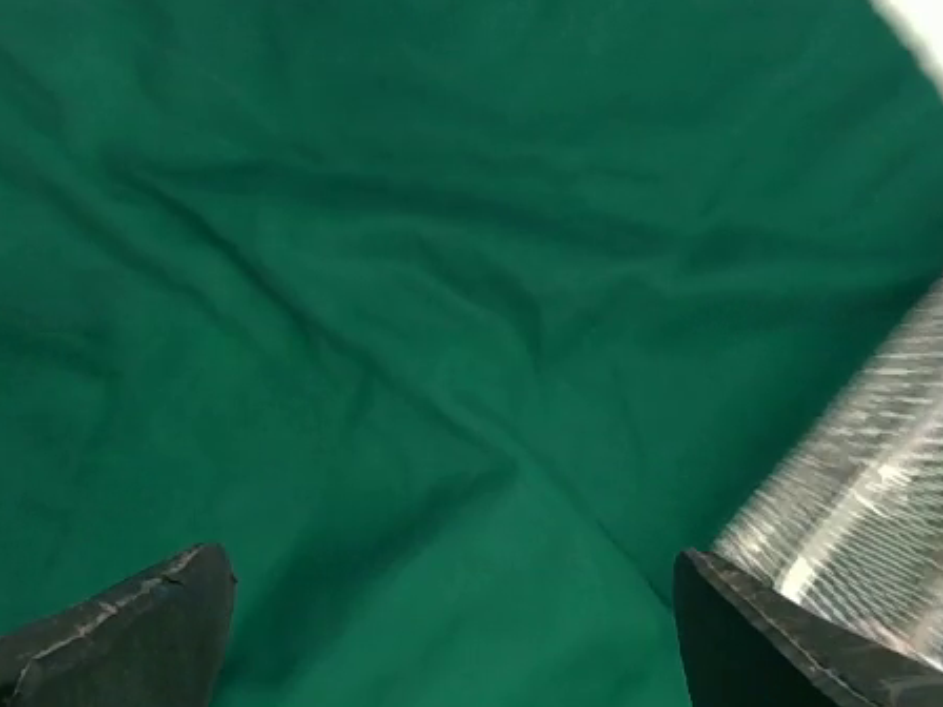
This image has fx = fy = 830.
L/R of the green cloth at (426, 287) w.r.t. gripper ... left
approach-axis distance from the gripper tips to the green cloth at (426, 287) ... 8 inches
